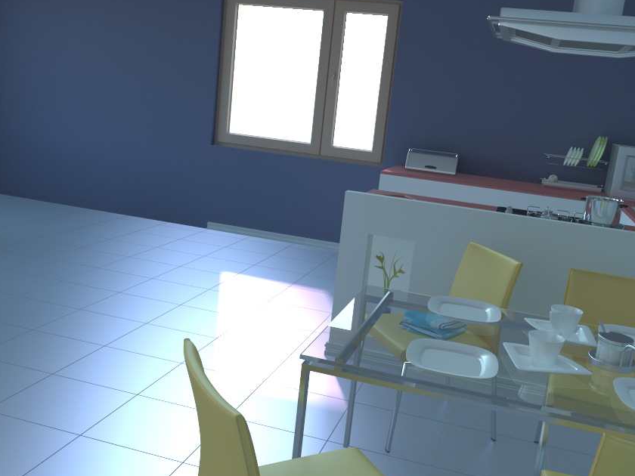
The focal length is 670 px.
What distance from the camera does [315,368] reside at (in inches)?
66.1

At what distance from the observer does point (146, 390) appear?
8.81 feet

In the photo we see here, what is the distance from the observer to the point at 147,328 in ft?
11.0

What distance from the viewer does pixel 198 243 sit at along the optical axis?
17.0 feet

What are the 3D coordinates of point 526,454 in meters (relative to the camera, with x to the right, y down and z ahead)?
(0.77, 0.80, 2.47)

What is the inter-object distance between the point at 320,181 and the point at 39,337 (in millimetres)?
2774

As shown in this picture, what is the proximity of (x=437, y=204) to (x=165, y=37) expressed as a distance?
3514 millimetres

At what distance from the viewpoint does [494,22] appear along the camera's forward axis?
2848 millimetres

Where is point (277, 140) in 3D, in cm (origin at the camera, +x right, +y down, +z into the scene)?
(-33, -79, 548)

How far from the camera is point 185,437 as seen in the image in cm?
236

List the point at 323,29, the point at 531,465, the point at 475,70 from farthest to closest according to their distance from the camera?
the point at 323,29
the point at 475,70
the point at 531,465

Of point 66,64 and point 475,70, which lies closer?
point 475,70

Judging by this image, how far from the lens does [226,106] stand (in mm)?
5559

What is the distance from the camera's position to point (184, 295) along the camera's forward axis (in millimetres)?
3919

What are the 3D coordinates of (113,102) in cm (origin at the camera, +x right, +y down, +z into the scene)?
(-175, -117, 581)

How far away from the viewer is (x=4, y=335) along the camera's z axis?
122 inches

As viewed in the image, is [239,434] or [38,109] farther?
[38,109]

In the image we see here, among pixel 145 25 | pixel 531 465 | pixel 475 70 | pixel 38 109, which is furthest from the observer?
pixel 38 109

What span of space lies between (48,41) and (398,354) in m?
5.31

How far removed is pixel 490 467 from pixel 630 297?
78cm

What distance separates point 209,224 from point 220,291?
1764 millimetres

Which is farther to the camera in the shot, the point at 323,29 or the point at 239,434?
the point at 323,29

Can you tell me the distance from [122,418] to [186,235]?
308 cm
